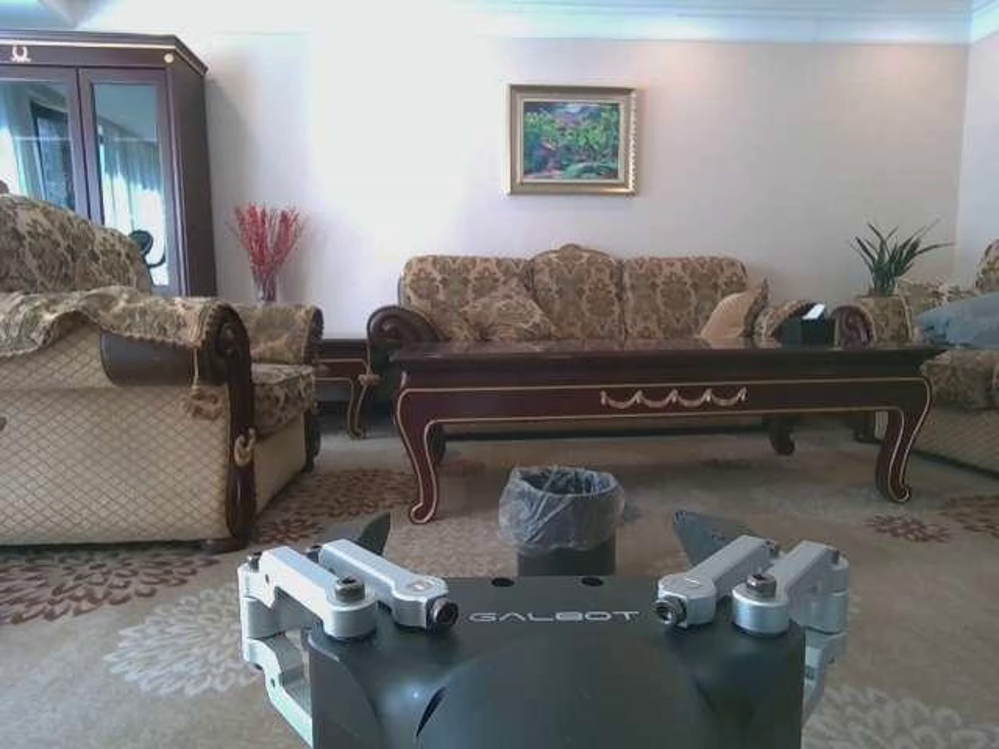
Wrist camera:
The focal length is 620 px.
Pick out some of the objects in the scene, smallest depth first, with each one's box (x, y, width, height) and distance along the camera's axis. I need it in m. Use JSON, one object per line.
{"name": "black trash can", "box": [500, 467, 124, 109], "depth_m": 1.239}
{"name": "beige patterned armchair", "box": [0, 195, 322, 356], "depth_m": 1.530}
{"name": "dark wooden coffee table", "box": [392, 339, 548, 184], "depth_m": 1.807}
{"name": "black tissue box", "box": [780, 318, 55, 28], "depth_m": 2.074}
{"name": "floral patterned sofa", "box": [835, 242, 164, 229], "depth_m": 2.292}
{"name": "blue cushion", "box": [916, 292, 83, 58], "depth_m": 2.364}
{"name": "wooden side table", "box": [315, 339, 64, 99], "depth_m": 3.016}
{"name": "beige throw pillow", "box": [415, 304, 66, 38], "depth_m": 3.094}
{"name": "dark wooden cabinet", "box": [0, 31, 217, 264], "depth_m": 3.243}
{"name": "beige throw pillow", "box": [699, 281, 69, 58], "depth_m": 3.268}
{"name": "beige throw pillow", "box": [462, 279, 94, 63], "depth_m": 3.346}
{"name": "red flower arrangement", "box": [233, 203, 71, 100], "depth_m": 3.555}
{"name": "floral patterned sofa", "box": [367, 243, 443, 146], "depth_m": 3.585}
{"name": "framed painting", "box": [507, 84, 130, 111], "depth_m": 3.779}
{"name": "green potted plant", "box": [851, 223, 101, 73], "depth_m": 3.920}

